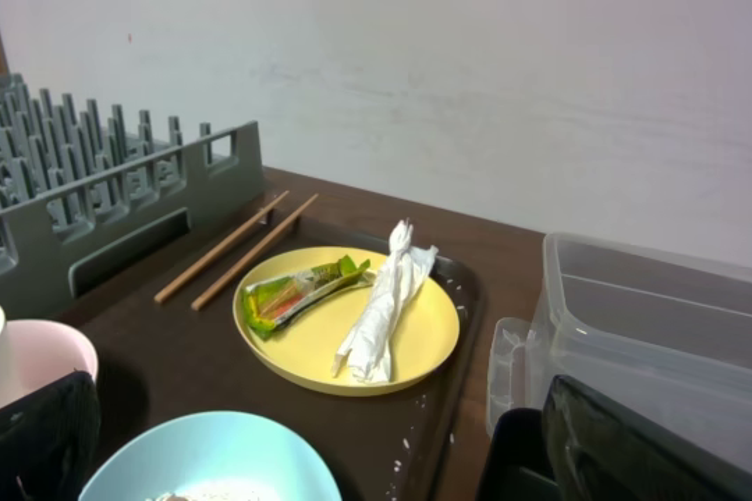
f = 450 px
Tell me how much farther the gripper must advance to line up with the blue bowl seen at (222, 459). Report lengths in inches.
~3.9 inches
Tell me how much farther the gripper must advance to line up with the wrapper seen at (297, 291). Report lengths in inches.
~10.5 inches
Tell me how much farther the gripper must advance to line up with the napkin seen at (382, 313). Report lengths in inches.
~8.7 inches
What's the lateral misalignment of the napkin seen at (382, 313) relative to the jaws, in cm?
Right by 5.0 centimeters
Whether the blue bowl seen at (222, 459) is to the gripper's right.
No
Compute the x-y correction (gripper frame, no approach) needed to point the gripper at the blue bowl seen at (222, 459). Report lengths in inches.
Left by 2.0 inches, down by 5.1 inches
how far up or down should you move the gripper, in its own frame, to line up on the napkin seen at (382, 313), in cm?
Down by 11.7 centimeters
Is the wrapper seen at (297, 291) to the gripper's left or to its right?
Left
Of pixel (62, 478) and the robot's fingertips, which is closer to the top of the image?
The robot's fingertips
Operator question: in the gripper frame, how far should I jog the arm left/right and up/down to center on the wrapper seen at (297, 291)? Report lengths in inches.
Left by 0.7 inches, down by 4.9 inches
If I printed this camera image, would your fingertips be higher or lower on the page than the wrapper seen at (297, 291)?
Lower
